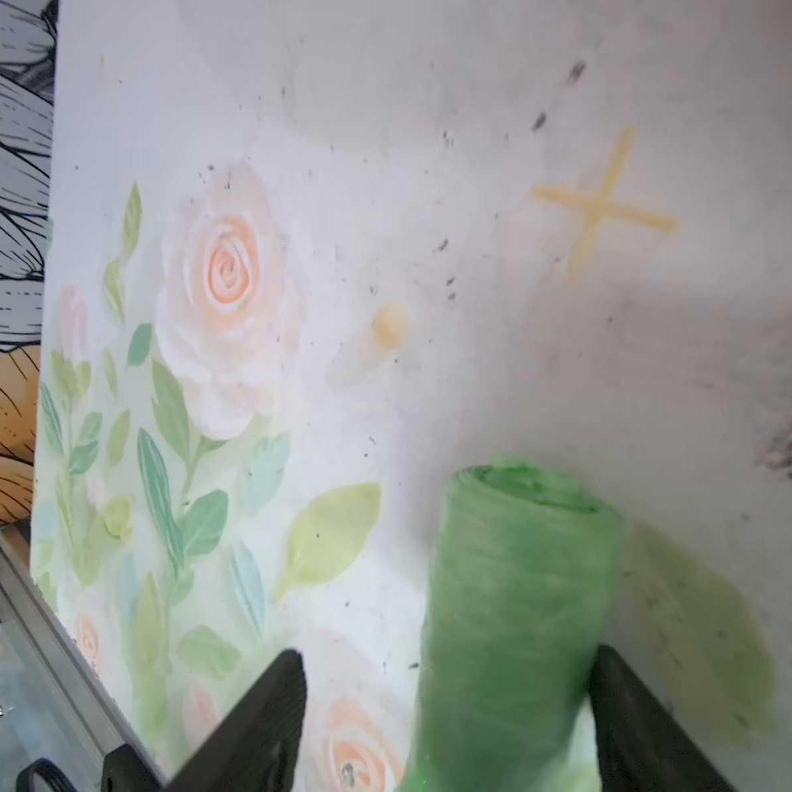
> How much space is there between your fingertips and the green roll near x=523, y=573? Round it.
3 centimeters
